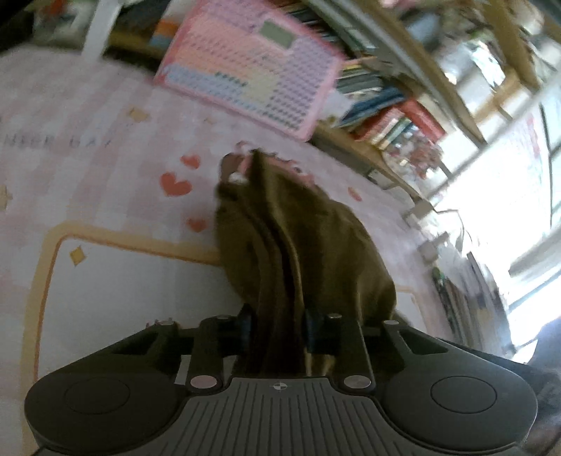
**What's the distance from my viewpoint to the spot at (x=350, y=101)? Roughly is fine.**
Somewhere near 20 in.

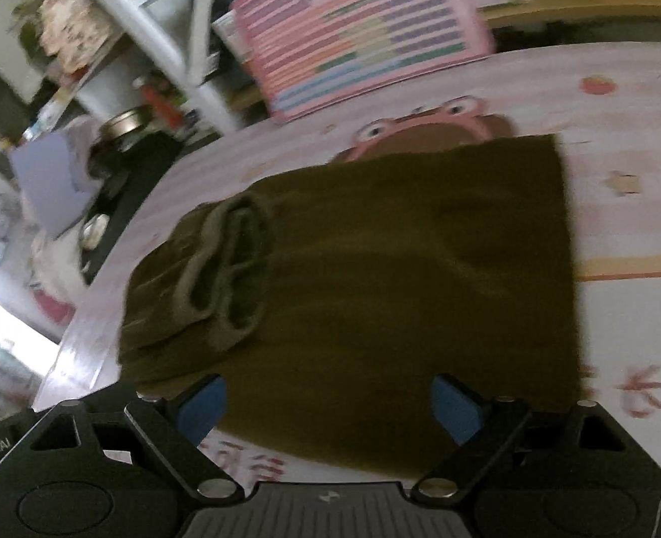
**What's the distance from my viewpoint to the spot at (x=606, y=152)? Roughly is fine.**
Somewhere near 8 in.

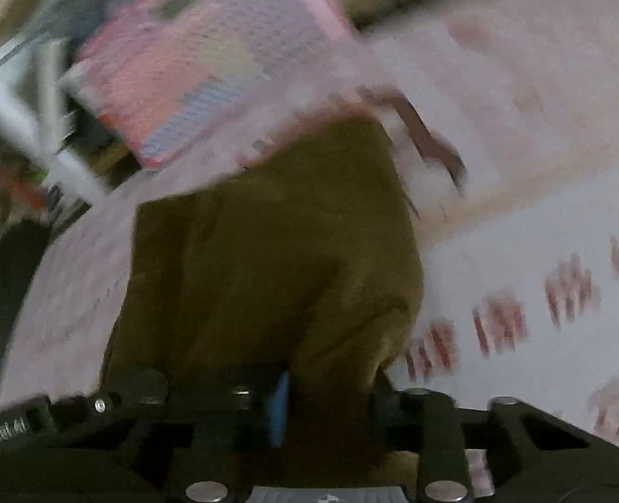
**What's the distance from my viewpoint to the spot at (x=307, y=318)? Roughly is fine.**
Somewhere near 6 in.

